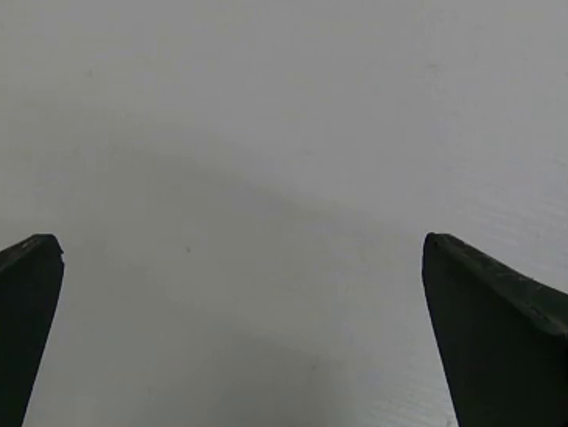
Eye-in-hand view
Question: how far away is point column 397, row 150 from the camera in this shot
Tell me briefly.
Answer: In this image, the depth of point column 397, row 150 is roughly 9.7 inches.

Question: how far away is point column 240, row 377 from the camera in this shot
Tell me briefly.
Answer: In this image, the depth of point column 240, row 377 is roughly 8.0 inches.

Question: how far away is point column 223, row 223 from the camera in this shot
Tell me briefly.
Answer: In this image, the depth of point column 223, row 223 is roughly 9.1 inches.

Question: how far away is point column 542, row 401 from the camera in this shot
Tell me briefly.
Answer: In this image, the depth of point column 542, row 401 is roughly 3.5 inches.

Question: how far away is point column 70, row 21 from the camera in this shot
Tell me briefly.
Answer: In this image, the depth of point column 70, row 21 is roughly 10.9 inches.

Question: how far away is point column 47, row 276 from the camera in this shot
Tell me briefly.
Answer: In this image, the depth of point column 47, row 276 is roughly 5.6 inches.

